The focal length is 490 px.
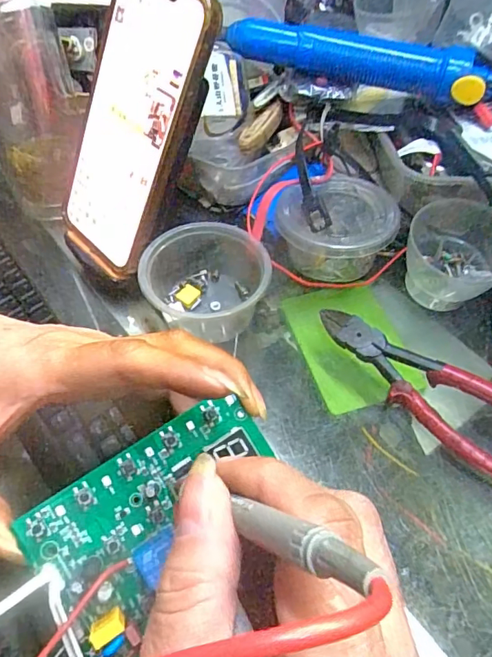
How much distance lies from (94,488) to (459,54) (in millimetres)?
337

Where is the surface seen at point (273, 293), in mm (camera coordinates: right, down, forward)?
(21, -26, 365)

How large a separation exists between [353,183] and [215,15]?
14.6 cm

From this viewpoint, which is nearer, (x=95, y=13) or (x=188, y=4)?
(x=188, y=4)

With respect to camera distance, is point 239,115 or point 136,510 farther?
point 239,115

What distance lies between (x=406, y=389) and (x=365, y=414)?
4.4 cm

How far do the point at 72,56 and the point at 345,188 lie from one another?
0.794 feet

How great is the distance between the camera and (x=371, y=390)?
31.9cm

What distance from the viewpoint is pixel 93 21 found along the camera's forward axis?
1.235 feet

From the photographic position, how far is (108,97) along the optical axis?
0.971 ft

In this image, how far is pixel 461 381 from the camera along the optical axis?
0.897 feet

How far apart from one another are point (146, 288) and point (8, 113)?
263mm

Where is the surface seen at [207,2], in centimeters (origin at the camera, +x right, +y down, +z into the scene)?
(-1.9, -16.1, 24.2)

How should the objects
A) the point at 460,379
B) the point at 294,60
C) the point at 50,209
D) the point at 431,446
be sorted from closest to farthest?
the point at 460,379 < the point at 431,446 < the point at 294,60 < the point at 50,209

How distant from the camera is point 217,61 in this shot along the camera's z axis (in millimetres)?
325

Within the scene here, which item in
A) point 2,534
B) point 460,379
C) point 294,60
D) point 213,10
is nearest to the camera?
point 2,534

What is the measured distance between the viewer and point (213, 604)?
126 mm

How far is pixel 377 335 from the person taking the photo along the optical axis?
0.294 metres

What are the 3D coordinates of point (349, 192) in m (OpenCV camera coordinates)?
(0.072, -0.094, 0.340)

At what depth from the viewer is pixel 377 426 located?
0.308 metres

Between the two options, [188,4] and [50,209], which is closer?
[188,4]

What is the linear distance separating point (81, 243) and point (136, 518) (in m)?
0.192

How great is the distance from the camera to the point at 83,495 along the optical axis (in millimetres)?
213
